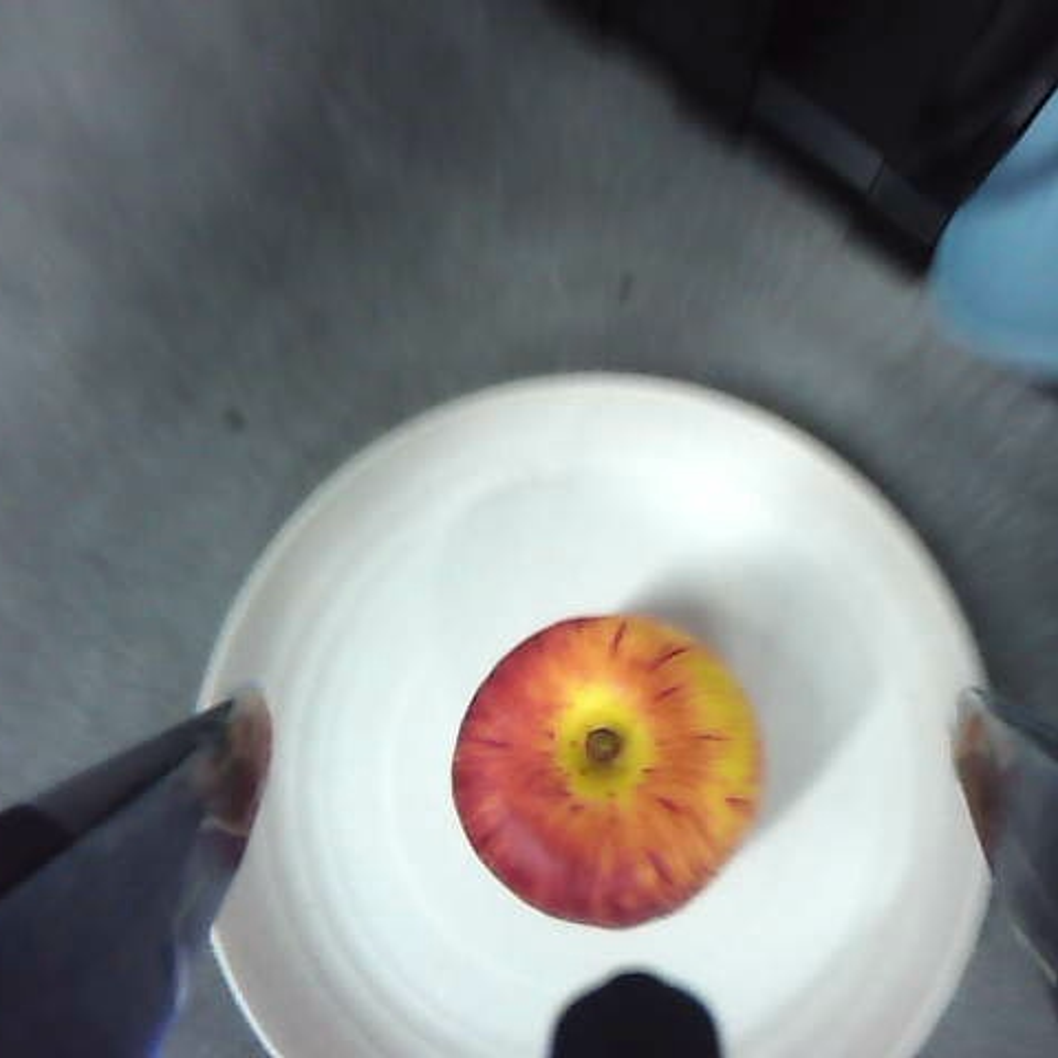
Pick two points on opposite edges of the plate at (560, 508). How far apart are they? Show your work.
Real size ≈ 16.1 cm
Opposite edges: (594, 375), (594, 984)
Size in the image = 984 − 375 = 609 px
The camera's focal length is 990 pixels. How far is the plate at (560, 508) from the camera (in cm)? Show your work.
Depth = focal length × real size / size in the image = 990 × 16.1 / 609 = 26.2 cm
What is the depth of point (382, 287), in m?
0.30
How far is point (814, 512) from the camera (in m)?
0.26
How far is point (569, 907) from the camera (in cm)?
20.1
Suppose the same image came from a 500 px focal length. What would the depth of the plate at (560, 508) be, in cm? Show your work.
Depth = focal length × real size / size in the image = 500 × 16.1 / 609 = 13.2 cm
